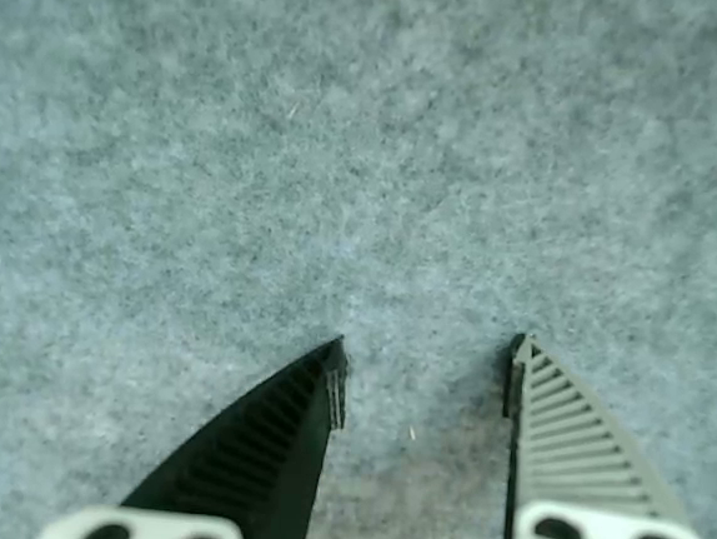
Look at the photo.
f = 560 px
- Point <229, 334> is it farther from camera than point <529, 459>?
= Yes
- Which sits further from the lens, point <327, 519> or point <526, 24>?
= point <327, 519>
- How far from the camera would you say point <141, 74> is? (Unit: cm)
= 11.9
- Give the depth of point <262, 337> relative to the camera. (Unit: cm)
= 13.5
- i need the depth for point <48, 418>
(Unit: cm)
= 13.7
